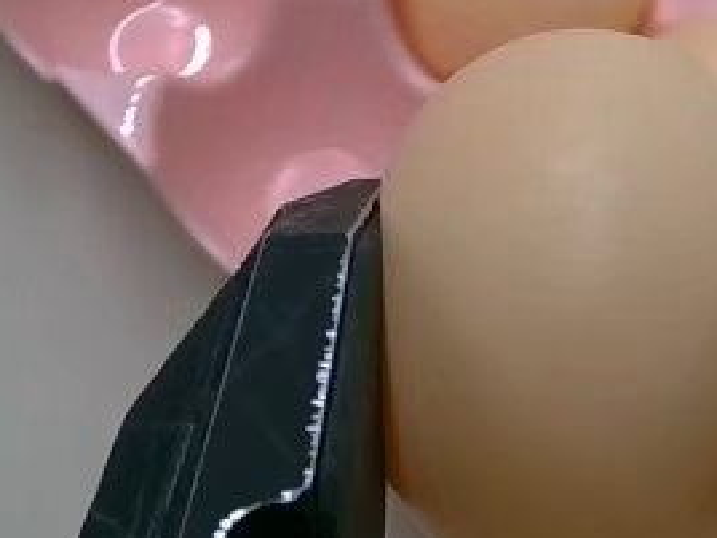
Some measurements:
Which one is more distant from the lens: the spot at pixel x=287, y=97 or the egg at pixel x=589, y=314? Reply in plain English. The spot at pixel x=287, y=97 is further away.
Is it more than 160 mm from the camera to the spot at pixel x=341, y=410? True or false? false
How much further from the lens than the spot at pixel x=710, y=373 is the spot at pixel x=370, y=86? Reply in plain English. Around 100 mm, I think.
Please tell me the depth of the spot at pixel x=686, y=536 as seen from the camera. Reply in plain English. The depth is 84 mm.
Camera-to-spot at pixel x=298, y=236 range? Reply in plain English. Close to 84 mm.
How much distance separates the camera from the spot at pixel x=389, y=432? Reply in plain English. Around 89 mm.
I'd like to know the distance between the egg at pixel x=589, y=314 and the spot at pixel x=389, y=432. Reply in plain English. roughly 20 mm
